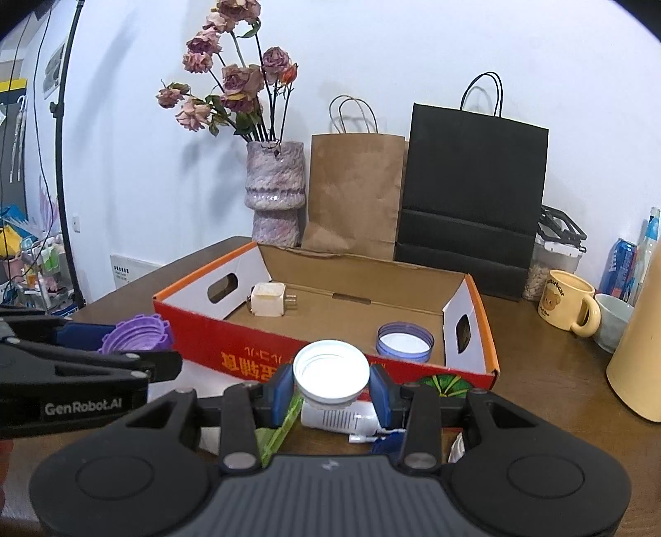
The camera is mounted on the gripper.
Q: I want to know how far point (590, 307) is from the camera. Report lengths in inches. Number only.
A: 14.1
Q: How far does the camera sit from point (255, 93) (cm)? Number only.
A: 46.6
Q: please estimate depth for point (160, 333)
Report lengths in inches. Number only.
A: 6.8
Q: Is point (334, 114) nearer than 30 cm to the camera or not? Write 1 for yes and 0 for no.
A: 0
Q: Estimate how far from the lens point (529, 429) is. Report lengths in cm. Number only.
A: 5.9
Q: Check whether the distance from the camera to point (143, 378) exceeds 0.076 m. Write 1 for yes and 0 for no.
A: 1
